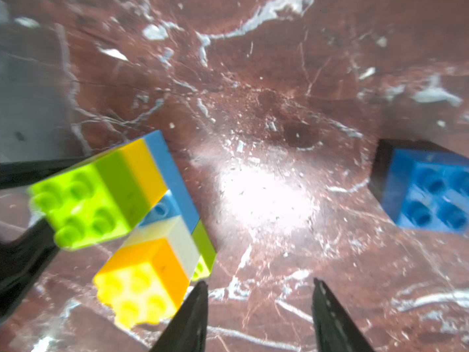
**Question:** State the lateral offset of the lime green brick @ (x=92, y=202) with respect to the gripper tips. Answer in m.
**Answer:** From here, 0.07 m left.

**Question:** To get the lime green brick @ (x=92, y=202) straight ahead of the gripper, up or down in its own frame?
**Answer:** You'd move up.

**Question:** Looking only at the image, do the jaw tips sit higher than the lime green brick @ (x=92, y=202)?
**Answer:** No.

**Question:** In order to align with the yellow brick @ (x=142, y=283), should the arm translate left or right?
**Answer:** The answer is left.

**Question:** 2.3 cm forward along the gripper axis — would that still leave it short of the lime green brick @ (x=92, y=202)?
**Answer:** no

